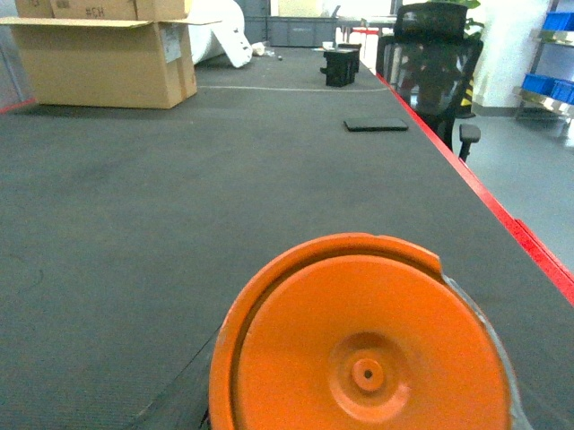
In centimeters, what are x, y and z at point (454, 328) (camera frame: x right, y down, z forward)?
(3.1, 2.0, 6.8)

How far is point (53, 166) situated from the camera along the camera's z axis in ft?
2.489

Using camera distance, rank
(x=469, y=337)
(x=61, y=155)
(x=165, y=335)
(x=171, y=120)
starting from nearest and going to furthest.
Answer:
(x=469, y=337)
(x=165, y=335)
(x=61, y=155)
(x=171, y=120)

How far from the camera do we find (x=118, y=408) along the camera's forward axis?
1.027ft

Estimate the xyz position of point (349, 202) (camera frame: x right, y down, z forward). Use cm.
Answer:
(9.9, -3.8, 64.4)

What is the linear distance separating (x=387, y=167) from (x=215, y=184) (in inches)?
14.41

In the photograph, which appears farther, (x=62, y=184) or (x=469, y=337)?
(x=62, y=184)

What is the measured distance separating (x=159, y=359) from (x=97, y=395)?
5.8 centimetres

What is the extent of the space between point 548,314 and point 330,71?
130.8 cm

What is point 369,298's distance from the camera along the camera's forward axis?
6.9cm

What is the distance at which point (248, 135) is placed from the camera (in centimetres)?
94.5

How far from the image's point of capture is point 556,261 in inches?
19.82

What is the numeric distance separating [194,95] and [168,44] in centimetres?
23.7

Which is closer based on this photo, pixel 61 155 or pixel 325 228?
pixel 325 228

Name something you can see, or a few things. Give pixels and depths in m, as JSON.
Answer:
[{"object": "round orange cap", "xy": [364, 350], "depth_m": 0.071}]

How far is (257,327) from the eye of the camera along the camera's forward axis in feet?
0.228

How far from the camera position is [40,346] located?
0.366 meters

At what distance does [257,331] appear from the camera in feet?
0.228
